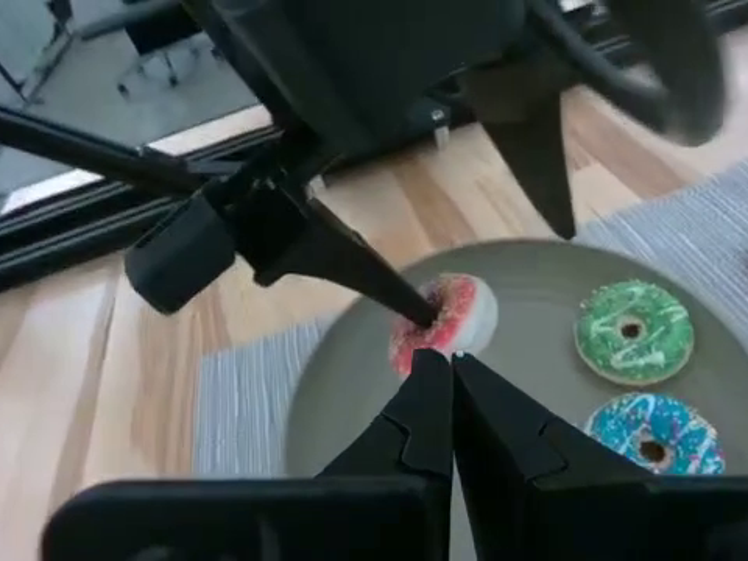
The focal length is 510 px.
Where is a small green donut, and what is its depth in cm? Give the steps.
Location: (633, 326)
Endpoints: (635, 281), (635, 385)
Size in the image = 385 - 281 = 104 px
True size ≈ 4.8 cm
Distance from the camera = focal length × true size / size in the image = 510 × 4.8 / 104 = 23.5 cm
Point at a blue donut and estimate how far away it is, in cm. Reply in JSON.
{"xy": [645, 426], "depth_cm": 19.6}
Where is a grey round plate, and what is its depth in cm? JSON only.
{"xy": [543, 275], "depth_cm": 26.6}
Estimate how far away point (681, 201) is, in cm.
30.2
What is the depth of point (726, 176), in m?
0.308
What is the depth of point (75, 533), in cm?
3.6
